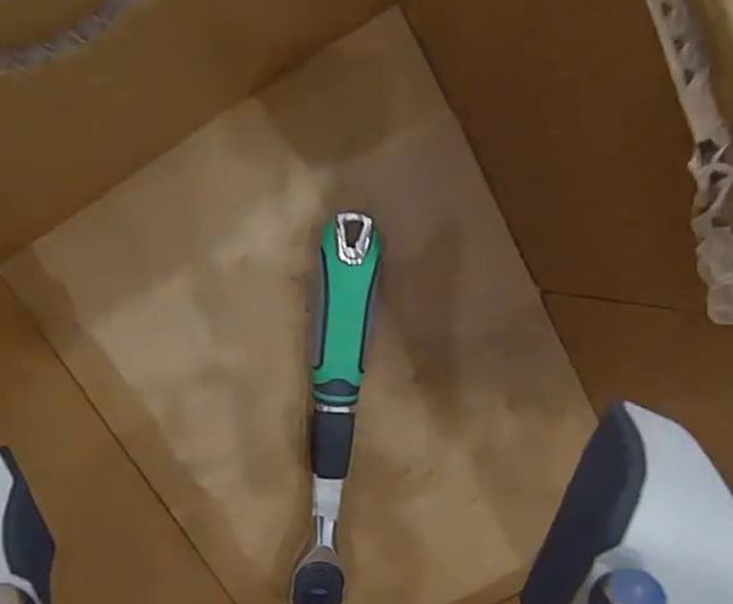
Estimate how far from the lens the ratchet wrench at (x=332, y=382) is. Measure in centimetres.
27.3 centimetres
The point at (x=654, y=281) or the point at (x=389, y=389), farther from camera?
The point at (x=389, y=389)
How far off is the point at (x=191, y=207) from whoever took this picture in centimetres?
28.4 centimetres
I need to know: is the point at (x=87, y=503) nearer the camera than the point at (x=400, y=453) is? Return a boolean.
True
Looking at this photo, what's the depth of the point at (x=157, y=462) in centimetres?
29.0 centimetres
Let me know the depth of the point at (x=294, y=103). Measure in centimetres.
28.3 centimetres
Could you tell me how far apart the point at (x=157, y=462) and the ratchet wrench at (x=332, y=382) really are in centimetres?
10.3 centimetres
